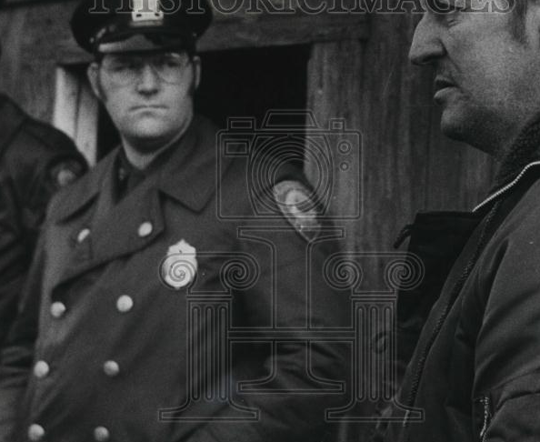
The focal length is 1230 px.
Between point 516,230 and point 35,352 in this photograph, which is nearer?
point 516,230

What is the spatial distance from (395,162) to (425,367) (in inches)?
17.9

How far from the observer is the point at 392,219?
2.45 metres

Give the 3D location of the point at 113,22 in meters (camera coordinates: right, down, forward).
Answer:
(-0.32, -0.41, 2.51)

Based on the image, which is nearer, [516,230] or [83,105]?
[516,230]

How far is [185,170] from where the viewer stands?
2.49 meters

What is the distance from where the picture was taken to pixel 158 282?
246cm

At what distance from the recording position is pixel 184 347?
2429mm

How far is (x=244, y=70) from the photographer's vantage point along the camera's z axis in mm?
2474

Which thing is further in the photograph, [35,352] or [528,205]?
[35,352]

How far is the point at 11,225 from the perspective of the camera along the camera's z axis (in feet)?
8.36

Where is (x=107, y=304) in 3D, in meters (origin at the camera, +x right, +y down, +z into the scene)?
(-0.33, 0.17, 2.47)

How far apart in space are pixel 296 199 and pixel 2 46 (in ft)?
2.29

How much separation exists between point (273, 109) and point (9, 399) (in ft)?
2.61

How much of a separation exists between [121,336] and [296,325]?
0.35 meters

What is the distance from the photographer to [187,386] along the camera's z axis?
2.42 m

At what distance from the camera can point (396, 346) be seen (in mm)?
2398

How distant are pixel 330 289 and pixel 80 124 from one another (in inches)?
24.6

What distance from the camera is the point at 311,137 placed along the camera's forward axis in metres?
2.45

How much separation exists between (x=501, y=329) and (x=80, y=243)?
936 millimetres

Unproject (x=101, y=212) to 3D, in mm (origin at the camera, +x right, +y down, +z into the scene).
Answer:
(-345, -18, 2524)
